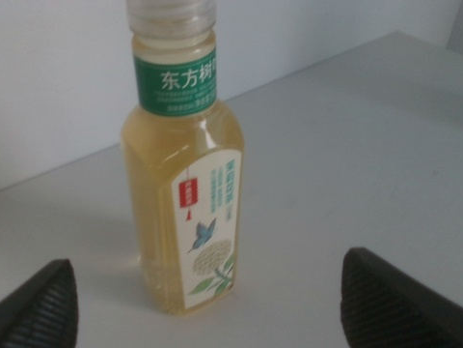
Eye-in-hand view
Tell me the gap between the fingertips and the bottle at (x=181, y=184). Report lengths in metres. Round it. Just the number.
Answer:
0.12
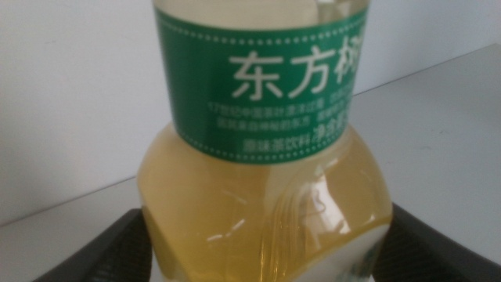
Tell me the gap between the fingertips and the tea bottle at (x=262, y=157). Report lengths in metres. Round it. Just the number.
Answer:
0.20
